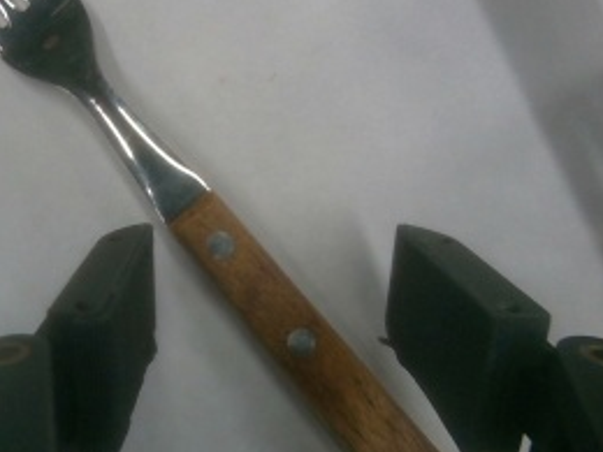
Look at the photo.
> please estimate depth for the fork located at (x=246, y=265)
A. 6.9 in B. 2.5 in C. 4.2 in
C
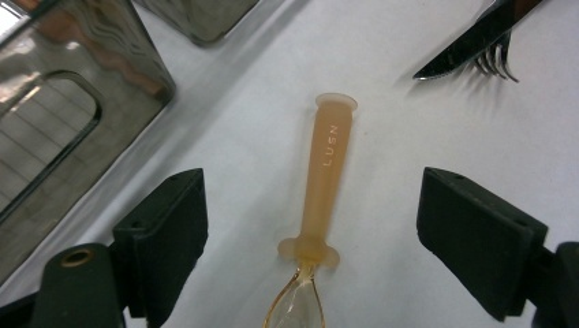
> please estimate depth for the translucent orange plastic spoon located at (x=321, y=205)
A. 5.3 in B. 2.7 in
A
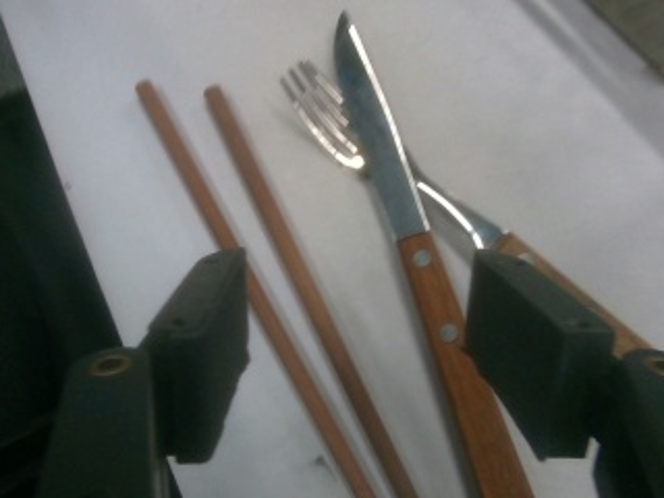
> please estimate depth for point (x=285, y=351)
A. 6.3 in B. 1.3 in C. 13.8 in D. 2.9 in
A
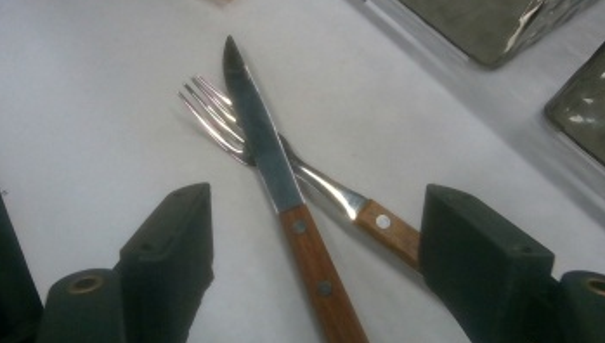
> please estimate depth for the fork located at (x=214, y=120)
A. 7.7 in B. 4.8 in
A
